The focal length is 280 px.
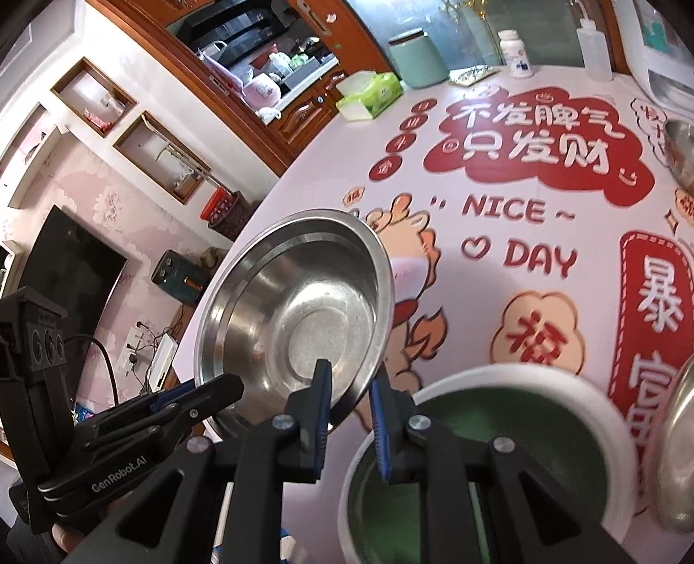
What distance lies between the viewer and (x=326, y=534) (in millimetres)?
178

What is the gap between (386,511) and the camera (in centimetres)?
13.9

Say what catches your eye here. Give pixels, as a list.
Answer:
- green-lined white bowl (550, 430)

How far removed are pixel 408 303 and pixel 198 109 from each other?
1539mm

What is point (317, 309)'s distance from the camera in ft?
0.645

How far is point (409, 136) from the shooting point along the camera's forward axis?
1.390ft

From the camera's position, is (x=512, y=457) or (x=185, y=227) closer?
(x=512, y=457)

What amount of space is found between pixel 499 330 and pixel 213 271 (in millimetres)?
1583

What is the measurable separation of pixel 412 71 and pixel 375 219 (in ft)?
1.408

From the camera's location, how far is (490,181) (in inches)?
11.13

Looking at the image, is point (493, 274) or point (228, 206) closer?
point (493, 274)

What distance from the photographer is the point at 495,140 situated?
0.312 m

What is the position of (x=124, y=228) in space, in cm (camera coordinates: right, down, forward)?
(-129.7, -33.1, 122.7)

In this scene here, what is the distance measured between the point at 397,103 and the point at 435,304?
1.655 feet

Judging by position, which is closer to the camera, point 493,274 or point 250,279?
point 250,279

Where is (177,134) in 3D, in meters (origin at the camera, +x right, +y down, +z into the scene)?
(-0.999, -0.886, 1.259)

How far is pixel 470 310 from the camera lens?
22.6cm

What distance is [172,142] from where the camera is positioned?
1240 mm
